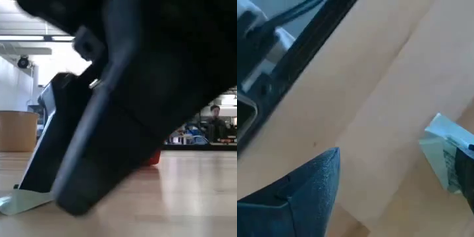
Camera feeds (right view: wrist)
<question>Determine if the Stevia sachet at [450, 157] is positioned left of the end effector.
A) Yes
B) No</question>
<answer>B)</answer>
